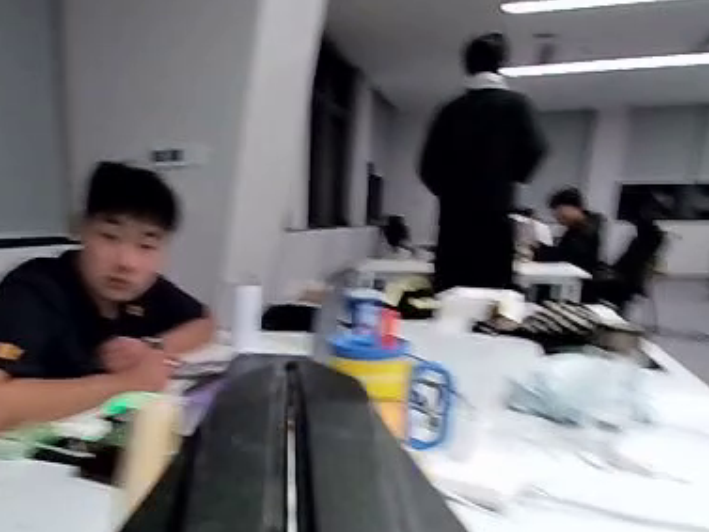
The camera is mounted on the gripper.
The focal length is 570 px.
**Question:** Quick one: depth of the surface at (239, 335) (cm)? Format: JSON
**Answer:** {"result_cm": 145.7}

**Question:** Quick one: depth of the surface at (94, 234) (cm)? Format: JSON
**Answer:** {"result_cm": 106.8}

**Question:** Quick one: depth of the surface at (228, 354) (cm)? Format: JSON
**Answer:** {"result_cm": 134.0}

**Question:** Quick one: depth of the surface at (597, 335) (cm)? Format: JSON
**Answer:** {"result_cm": 152.6}

**Question:** Quick one: depth of the surface at (401, 453) (cm)? Format: JSON
**Answer:** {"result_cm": 6.9}

